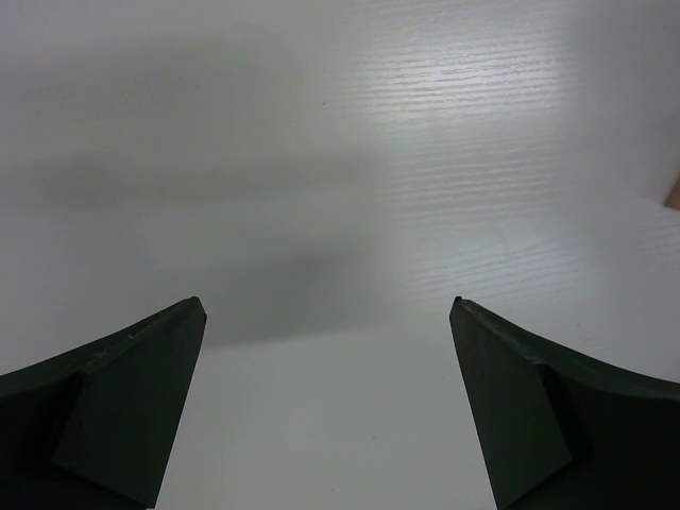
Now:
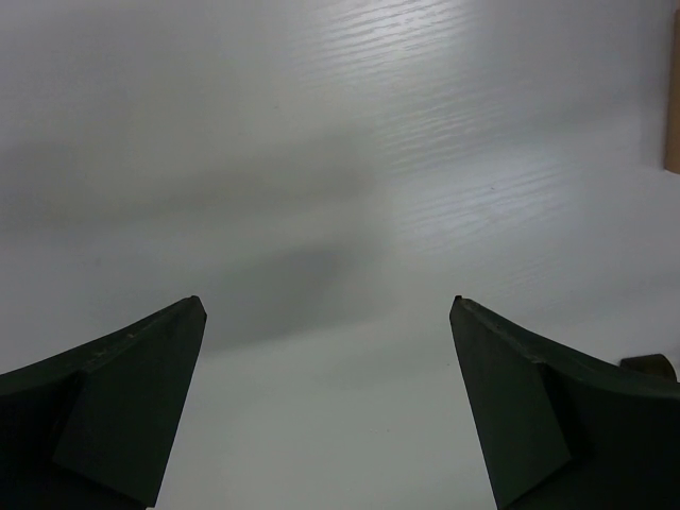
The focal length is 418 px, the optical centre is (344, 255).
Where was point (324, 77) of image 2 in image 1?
[371, 84]
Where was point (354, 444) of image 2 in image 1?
[338, 445]
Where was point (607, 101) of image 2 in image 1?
[616, 147]
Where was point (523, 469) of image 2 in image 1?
on the gripper
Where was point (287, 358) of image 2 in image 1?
[291, 341]
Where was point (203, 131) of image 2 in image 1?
[259, 113]
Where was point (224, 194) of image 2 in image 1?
[265, 173]
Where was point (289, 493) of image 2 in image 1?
[266, 487]
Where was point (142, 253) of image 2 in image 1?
[181, 214]
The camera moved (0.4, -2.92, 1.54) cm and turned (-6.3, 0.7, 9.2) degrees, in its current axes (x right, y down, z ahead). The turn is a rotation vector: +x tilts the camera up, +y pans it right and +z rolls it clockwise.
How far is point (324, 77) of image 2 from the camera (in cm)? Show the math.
Same point in image 1: (371, 84)
Lens distortion: small
Without the rotation = (371, 84) rotated by (6.3, -0.7, -9.2) degrees = (334, 26)
Parallax in y = 26 − 77 = -51 px
Pixels from centre = 26 − 255 = -229 px
Depth = (focal length × move down − pixels from centre × move ahead) / parallax = (418 × (-2.92) − (-229) × 1.54) / (-51) = (-1220.56 − (-352.66)) / (-51) = -867.9 / (-51) = 17.0 cm
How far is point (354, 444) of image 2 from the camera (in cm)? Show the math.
Same point in image 1: (338, 445)
Lens distortion: small
Without the rotation = (338, 445) rotated by (6.3, -0.7, -9.2) degrees = (359, 391)
Parallax in y = 391 − 444 = -53 px
Pixels from centre = 391 − 255 = 136 px
Depth = (focal length × move down − pixels from centre × move ahead) / parallax = (418 × (-2.92) − 136 × 1.54) / (-53) = (-1220.56 − 209.44) / (-53) = -1430 / (-53) = 27.0 cm
